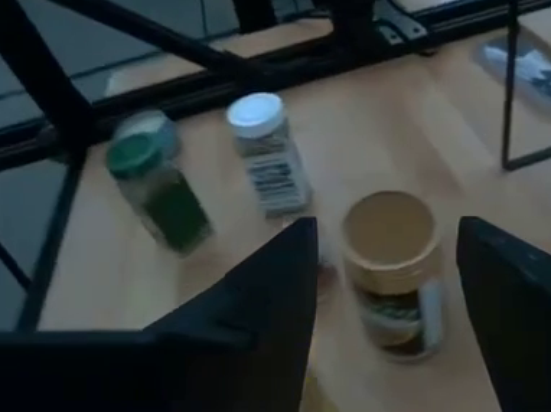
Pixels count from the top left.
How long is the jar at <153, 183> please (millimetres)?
about 113 mm
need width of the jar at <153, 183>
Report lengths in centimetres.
about 4.6 cm
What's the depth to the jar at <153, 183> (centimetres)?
about 36.7 cm
